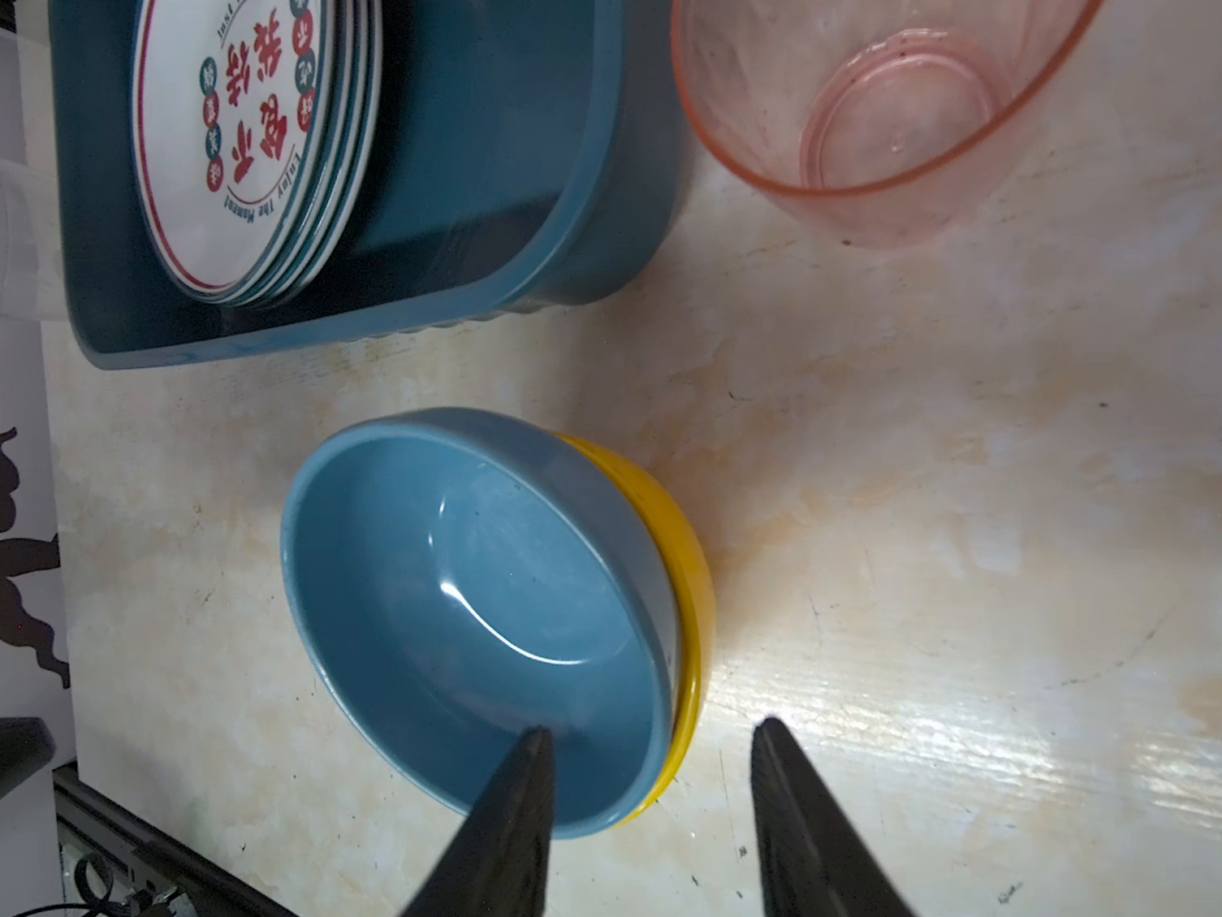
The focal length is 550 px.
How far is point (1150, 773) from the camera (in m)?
0.14
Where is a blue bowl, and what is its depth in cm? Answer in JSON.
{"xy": [474, 573], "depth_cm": 17.9}
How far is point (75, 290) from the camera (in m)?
0.29
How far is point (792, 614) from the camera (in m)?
0.18
